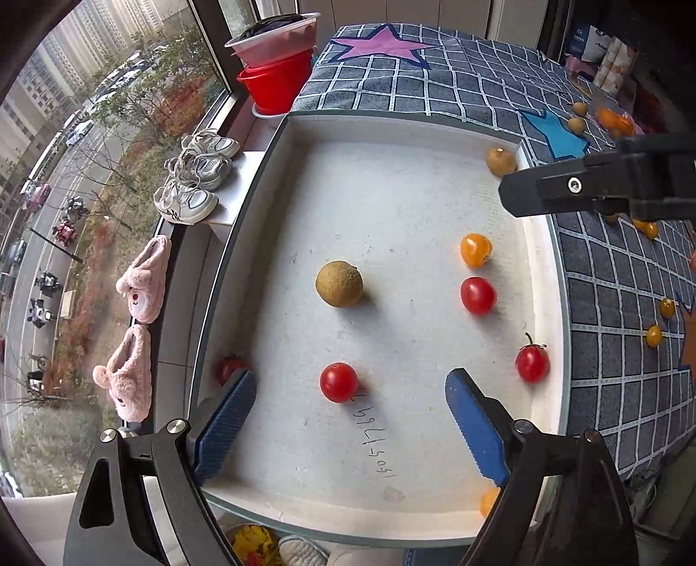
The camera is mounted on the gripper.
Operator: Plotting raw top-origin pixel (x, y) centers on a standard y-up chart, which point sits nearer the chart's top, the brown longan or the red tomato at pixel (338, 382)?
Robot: the red tomato
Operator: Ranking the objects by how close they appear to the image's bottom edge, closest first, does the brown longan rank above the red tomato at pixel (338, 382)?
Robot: no
